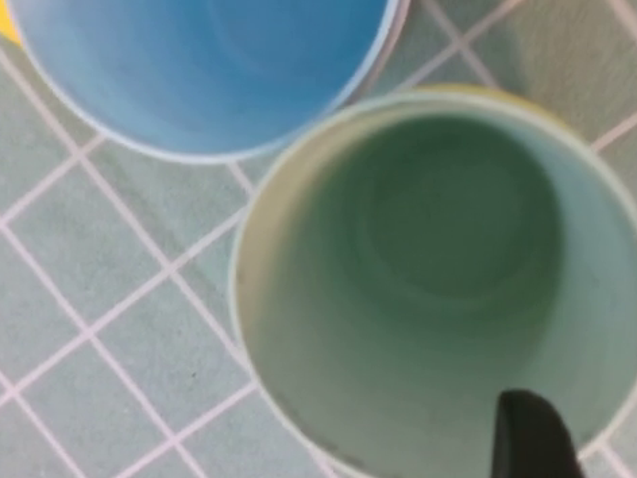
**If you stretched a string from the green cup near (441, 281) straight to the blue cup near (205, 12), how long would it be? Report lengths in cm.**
10.6 centimetres

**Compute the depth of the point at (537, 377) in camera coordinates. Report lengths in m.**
0.193 metres

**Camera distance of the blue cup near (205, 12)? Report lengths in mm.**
231 millimetres

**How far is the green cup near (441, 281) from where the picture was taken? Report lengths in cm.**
25.0 centimetres

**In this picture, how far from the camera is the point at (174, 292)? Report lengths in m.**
0.274 metres

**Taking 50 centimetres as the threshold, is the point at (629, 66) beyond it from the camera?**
no

